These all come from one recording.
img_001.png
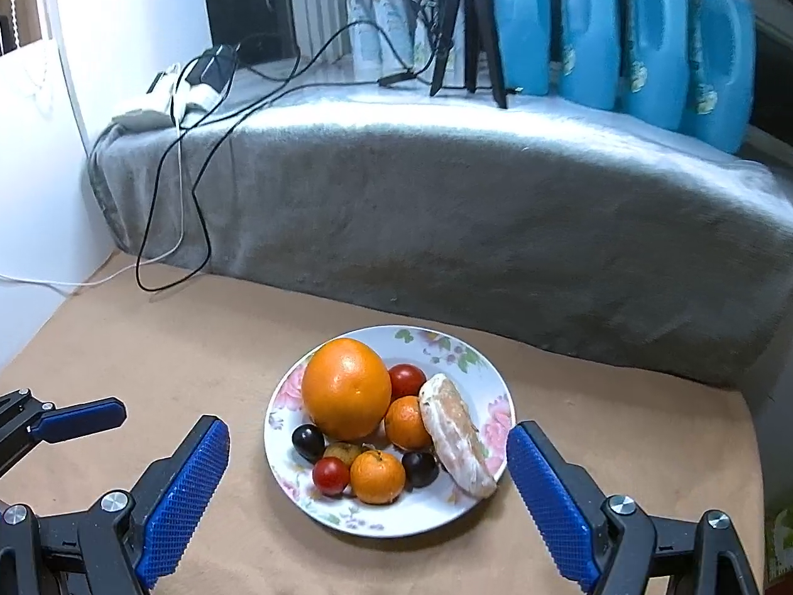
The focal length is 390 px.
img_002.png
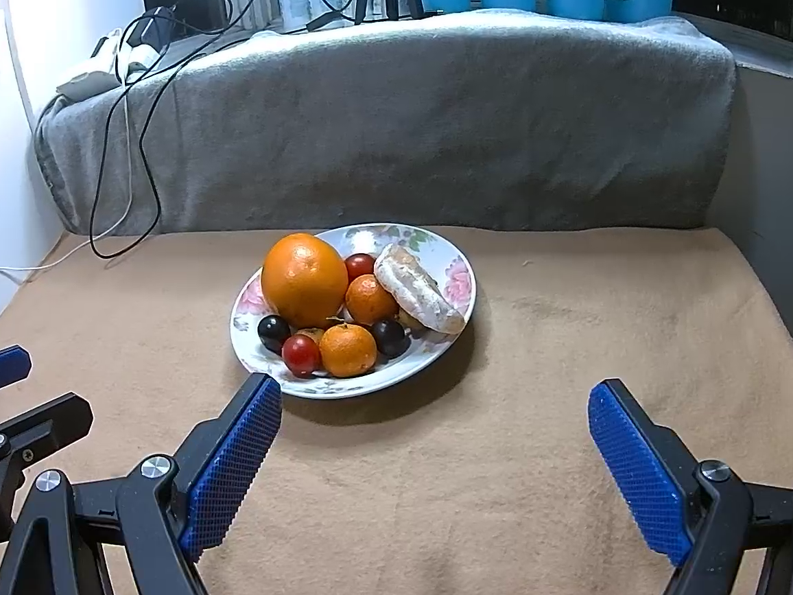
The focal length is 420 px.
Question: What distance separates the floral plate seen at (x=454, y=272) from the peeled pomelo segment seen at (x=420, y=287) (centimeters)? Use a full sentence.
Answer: The vector from the floral plate seen at (x=454, y=272) to the peeled pomelo segment seen at (x=420, y=287) has a length of 6.5 centimetres.

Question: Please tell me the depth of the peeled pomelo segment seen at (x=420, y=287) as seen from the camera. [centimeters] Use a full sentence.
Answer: Seen from the camera, the peeled pomelo segment seen at (x=420, y=287) lies at a depth of 24.5 centimetres.

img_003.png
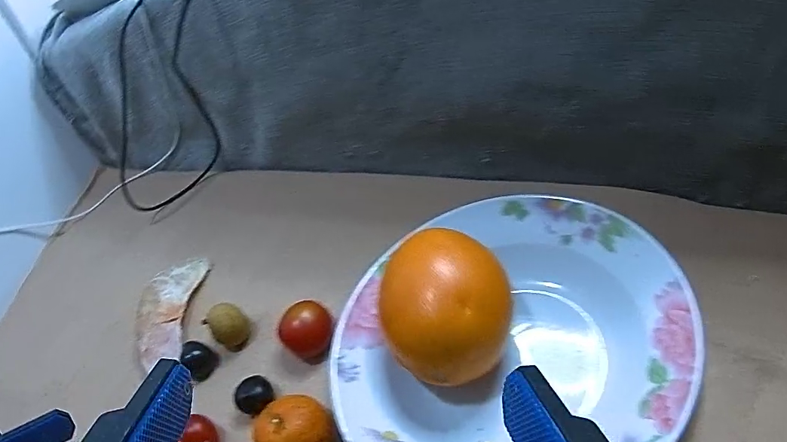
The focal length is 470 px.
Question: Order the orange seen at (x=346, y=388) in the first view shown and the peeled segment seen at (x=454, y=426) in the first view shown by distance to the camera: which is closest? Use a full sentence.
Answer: In the depth comparison of the orange seen at (x=346, y=388) in the first view shown and the peeled segment seen at (x=454, y=426) in the first view shown, the closer one is the peeled segment.

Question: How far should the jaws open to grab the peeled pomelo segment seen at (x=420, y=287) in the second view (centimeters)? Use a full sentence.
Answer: Edge to edge, the peeled pomelo segment seen at (x=420, y=287) in the second view spans 2.6 centimetres.

